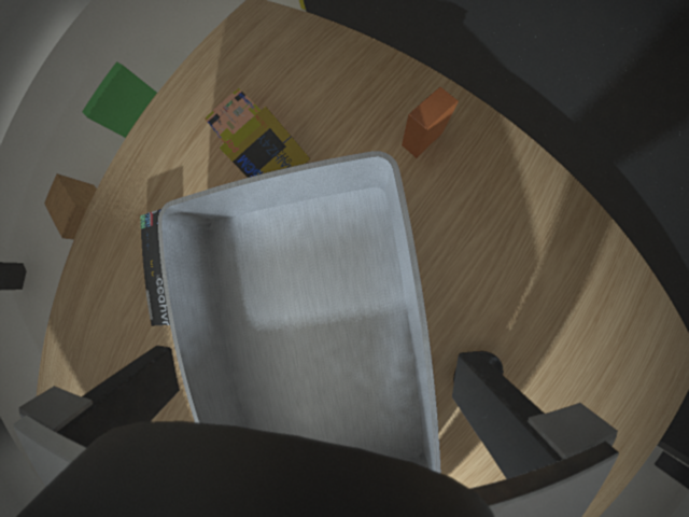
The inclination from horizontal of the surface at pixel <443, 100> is 0°.
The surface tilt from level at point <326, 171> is 90°.
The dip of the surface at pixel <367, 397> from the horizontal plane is 0°.
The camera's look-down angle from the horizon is 84°.
